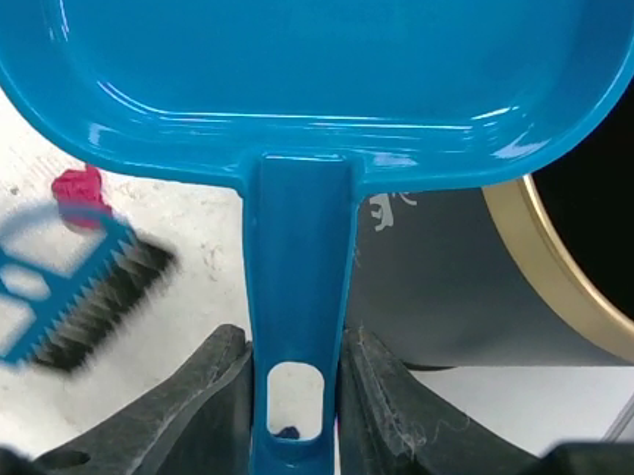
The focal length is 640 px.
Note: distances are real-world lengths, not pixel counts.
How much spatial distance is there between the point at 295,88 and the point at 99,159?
41 millimetres

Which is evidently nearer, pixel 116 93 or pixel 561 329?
pixel 116 93

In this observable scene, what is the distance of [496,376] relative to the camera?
0.545m

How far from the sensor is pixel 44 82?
117 millimetres

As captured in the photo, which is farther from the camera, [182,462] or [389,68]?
[389,68]

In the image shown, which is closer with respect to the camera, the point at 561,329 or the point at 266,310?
the point at 266,310

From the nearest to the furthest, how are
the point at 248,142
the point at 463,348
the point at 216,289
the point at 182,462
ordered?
the point at 182,462 < the point at 248,142 < the point at 463,348 < the point at 216,289

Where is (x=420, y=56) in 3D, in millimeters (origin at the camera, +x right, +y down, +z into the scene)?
(20, -36, 127)

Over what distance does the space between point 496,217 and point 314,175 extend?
0.587 ft

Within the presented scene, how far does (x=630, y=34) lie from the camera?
110 millimetres

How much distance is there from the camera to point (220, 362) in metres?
0.111

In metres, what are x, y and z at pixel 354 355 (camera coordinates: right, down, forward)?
(0.007, 0.022, 0.116)

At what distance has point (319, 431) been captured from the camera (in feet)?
0.471

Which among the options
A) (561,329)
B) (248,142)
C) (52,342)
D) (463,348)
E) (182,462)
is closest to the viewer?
(182,462)

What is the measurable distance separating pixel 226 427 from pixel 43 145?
0.413m

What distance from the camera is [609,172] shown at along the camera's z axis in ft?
1.454

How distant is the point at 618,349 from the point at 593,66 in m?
0.199

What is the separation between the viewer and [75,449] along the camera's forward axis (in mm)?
75

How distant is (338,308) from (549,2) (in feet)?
0.235

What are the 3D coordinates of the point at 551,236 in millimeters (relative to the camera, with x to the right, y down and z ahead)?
(94, 0, 256)

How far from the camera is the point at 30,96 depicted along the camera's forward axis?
0.370 feet

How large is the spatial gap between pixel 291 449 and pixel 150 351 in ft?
1.089

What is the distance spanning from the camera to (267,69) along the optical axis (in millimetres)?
128
